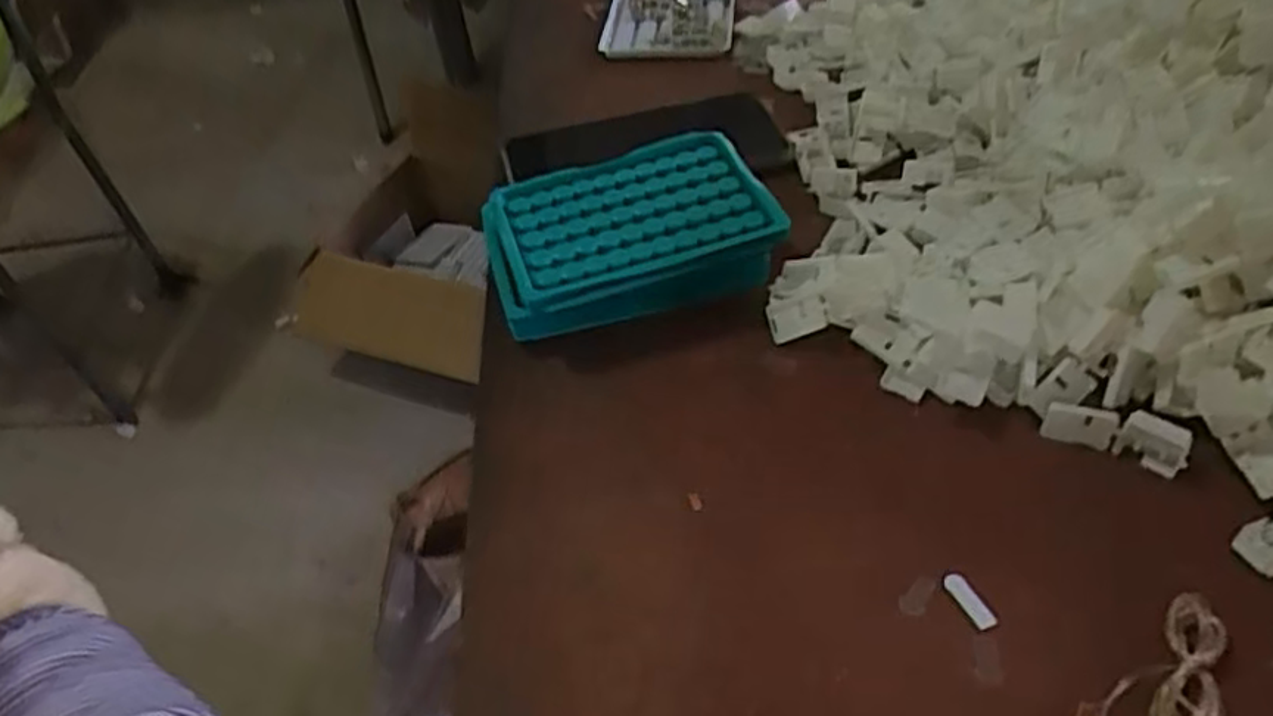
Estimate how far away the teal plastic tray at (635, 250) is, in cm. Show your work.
Endpoints: (490, 275), (777, 199)
Real size ≈ 15.2 cm
Size in the image = sqrt((777 - 490)^2 + (275 - 199)^2) = 297 px
Focal length ≈ 910 px
Distance = focal length * real size / size in the image = 910 * 15.2 / 297 = 46.6 cm
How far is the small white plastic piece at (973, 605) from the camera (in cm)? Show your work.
Endpoints: (946, 574), (991, 628)
Real size ≈ 2.6 cm
Size in the image = sqrt((991 - 946)^2 + (628 - 574)^2) = 70 px
Distance = focal length * real size / size in the image = 910 * 2.6 / 70 = 33.8 cm
